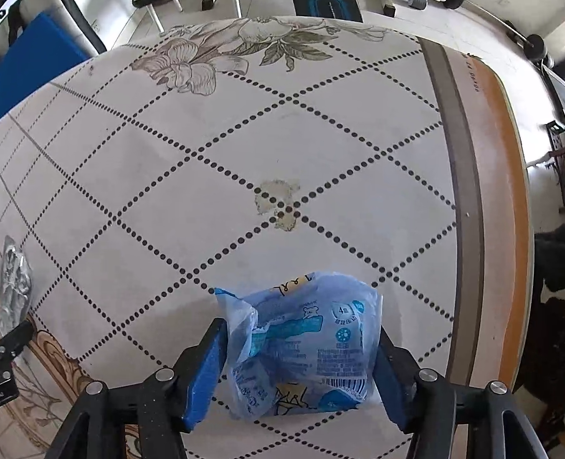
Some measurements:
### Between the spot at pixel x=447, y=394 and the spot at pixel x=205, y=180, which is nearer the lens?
spot at pixel x=447, y=394

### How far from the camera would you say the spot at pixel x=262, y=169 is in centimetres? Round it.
14

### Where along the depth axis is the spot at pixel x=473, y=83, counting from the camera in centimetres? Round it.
14

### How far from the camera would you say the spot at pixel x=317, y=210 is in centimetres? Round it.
14

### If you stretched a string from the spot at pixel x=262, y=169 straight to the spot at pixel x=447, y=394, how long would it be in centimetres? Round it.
13

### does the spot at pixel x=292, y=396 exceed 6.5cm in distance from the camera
yep

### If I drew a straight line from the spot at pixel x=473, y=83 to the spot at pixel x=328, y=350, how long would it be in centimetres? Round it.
23

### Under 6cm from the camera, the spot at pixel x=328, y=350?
nope

